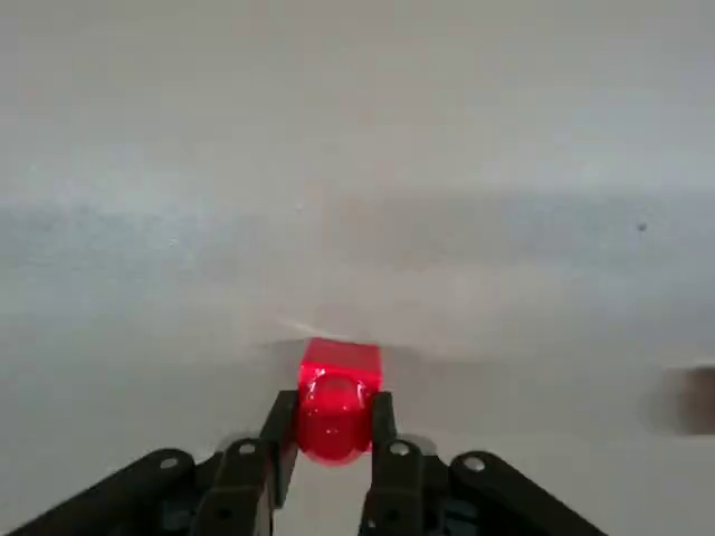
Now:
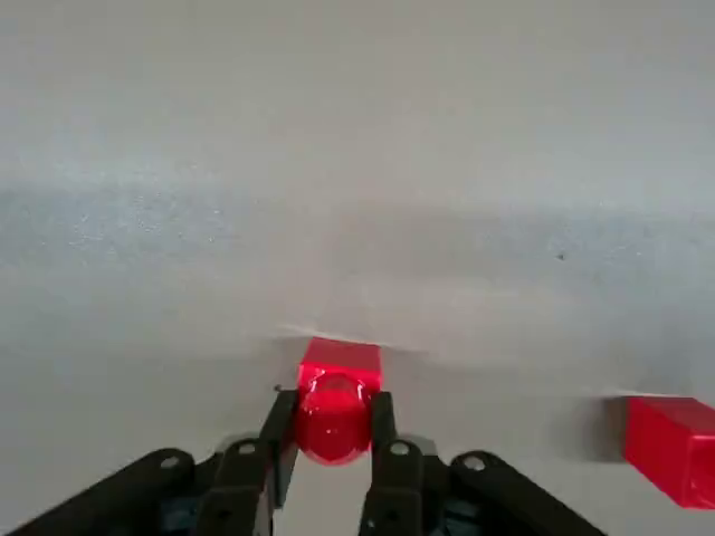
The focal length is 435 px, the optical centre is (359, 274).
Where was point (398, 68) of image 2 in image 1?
[467, 54]
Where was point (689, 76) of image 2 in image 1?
out of view
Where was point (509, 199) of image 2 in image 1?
[586, 178]
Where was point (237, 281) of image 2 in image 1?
[316, 278]
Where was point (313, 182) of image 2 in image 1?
[387, 174]
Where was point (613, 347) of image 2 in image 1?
[699, 322]
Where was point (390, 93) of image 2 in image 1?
[460, 79]
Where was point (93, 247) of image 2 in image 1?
[171, 253]
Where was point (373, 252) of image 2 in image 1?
[451, 241]
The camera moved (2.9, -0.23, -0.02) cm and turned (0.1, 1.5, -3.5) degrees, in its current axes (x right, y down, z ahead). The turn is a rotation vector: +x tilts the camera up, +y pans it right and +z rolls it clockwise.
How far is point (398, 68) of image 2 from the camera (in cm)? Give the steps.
Match in image 1: (467, 54)
Lens distortion: small
Without the rotation = (467, 54) rotated by (-0.1, -1.5, 3.5) degrees = (468, 63)
Parallax in x = 468 - 398 = 70 px
Pixels from centre = 468 - 359 = 109 px
Depth = (focal length × move right - pixels from centre × move ahead) / parallax = (435 × 2.9 - 109 × (-0.02)) / 70 = (1261.5 - (-2.18)) / 70 = 1263.68 / 70 = 18.1 cm
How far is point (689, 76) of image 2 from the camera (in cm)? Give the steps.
Match in image 1: out of view, so can't triangulate
Estimated depth ≈ 18.1 cm
